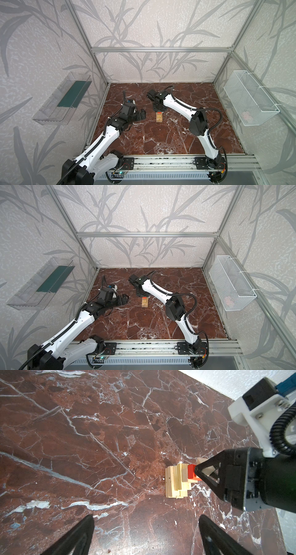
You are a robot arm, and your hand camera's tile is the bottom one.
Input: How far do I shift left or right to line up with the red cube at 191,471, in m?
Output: 0.096 right
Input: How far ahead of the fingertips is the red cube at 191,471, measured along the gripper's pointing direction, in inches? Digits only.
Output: 5.0
